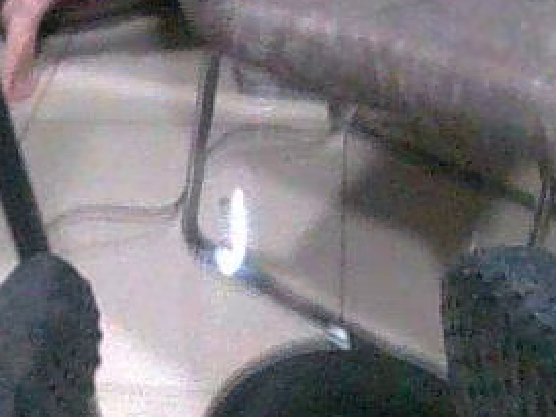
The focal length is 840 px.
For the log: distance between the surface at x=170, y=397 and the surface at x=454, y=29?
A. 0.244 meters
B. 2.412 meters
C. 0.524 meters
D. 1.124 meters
C.
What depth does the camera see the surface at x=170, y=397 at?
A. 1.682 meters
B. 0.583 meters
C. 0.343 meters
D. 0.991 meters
D.
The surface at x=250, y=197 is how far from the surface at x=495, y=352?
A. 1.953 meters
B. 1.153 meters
B.
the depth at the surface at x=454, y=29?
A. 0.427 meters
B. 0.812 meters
B.
